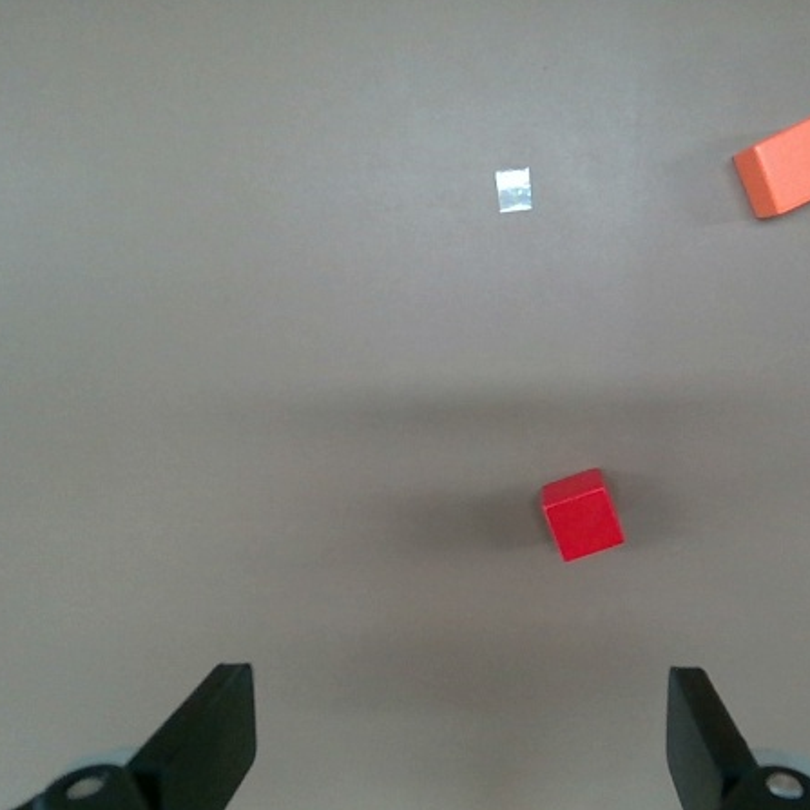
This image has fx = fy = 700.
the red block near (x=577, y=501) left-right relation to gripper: right
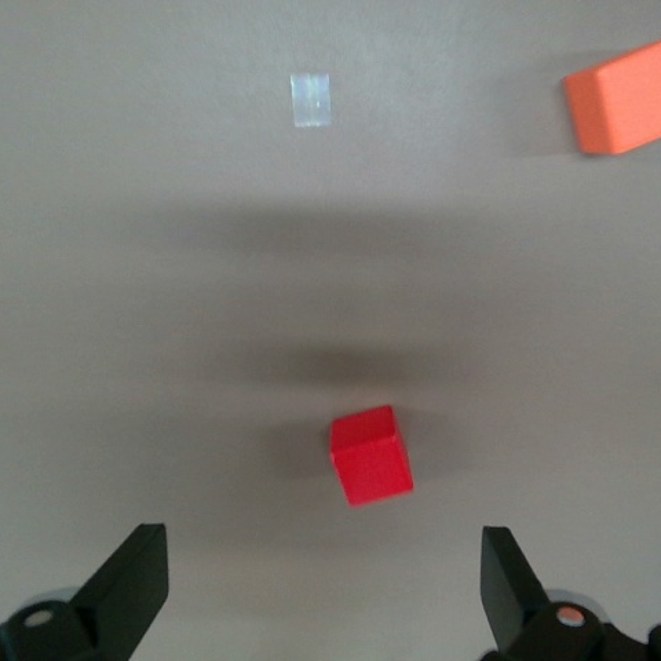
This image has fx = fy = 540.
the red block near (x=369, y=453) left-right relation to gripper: right
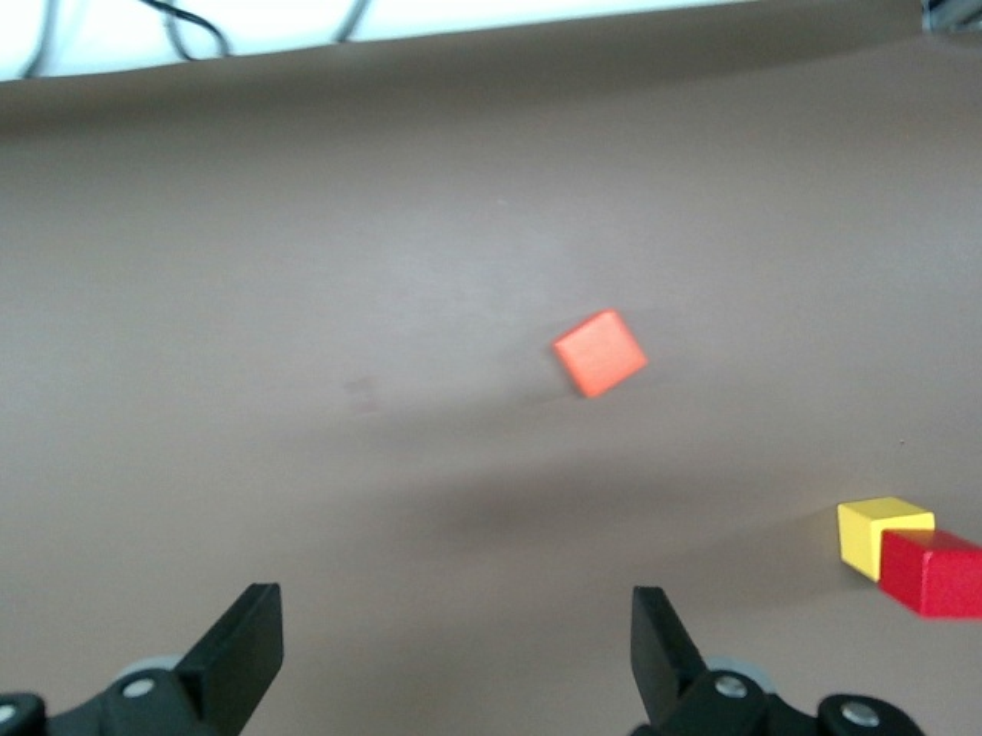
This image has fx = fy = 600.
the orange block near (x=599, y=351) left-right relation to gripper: right
